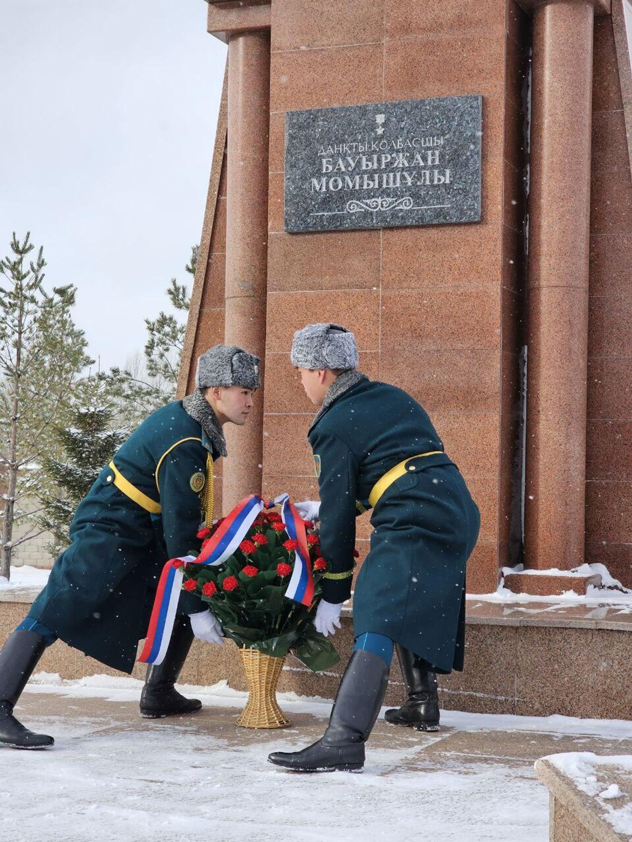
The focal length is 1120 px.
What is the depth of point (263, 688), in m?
4.715
